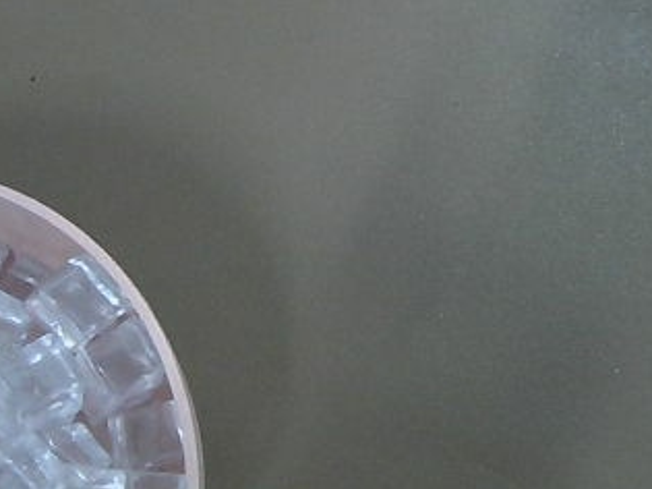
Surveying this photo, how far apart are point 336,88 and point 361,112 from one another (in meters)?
0.01

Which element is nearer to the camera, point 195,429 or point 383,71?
point 195,429

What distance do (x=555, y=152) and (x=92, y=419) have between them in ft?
0.65

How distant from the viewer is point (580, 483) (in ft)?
1.14

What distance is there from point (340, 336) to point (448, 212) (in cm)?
6.4

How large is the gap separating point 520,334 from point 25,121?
0.723ft

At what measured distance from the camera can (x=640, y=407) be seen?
1.147 feet

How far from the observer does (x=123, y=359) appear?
0.32 meters

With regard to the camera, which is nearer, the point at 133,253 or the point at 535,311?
the point at 535,311

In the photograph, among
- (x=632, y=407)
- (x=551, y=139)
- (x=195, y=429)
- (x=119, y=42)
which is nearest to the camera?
(x=195, y=429)

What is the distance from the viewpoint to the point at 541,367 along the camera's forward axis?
0.36 m

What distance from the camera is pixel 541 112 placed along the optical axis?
377 millimetres

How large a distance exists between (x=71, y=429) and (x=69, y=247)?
6.4cm

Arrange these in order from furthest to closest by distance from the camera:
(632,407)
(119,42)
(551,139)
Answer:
(119,42), (551,139), (632,407)

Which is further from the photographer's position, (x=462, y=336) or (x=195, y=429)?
(x=462, y=336)

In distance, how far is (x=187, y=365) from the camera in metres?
0.38

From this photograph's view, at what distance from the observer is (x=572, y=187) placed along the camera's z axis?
36.9 cm

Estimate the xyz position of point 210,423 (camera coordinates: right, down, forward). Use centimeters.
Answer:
(-4.4, 6.9, 37.0)

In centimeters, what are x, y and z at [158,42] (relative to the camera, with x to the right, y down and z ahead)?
(-7.0, -8.4, 40.4)

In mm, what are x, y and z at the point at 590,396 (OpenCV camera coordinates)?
(99, 57, 353)

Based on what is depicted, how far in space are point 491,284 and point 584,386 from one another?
5.1 cm

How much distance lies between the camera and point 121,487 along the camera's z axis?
0.31 m

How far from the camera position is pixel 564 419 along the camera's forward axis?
0.35 meters
